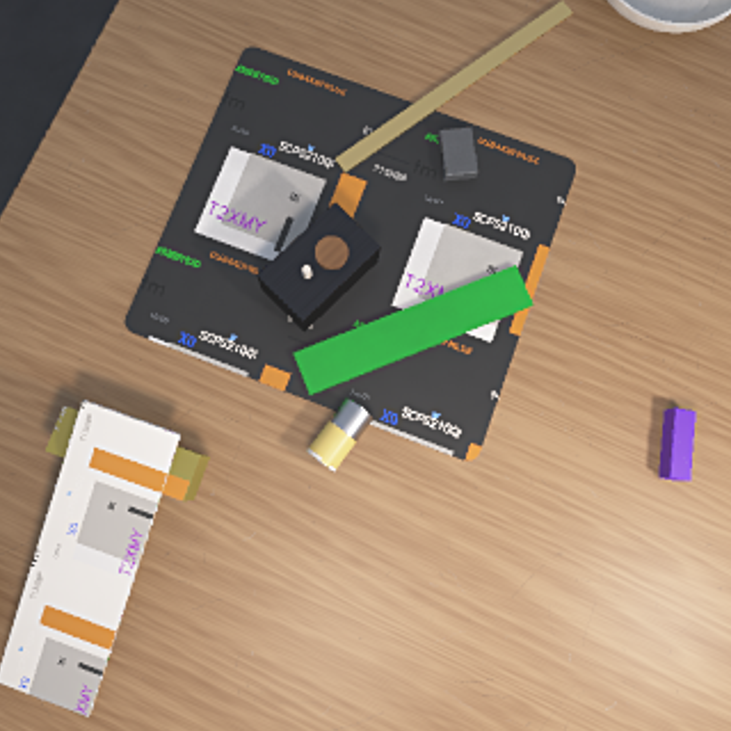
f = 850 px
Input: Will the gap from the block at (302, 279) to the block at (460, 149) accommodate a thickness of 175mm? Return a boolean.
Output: False
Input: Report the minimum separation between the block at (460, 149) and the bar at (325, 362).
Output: Around 80mm.
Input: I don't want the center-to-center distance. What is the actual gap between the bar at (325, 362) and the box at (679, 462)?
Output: Around 129mm.
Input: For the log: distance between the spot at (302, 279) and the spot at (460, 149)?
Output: Around 174mm.
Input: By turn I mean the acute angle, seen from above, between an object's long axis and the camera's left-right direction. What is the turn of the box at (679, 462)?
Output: Around 81 degrees.
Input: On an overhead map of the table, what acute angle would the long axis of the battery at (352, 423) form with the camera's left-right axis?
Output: Around 53 degrees.
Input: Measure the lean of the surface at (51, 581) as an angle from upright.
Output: Around 73 degrees.
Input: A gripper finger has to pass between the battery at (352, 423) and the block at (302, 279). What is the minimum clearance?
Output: Around 62mm.
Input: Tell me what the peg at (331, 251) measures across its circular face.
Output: Around 25mm.
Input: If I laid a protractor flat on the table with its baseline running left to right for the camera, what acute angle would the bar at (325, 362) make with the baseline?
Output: Around 22 degrees.
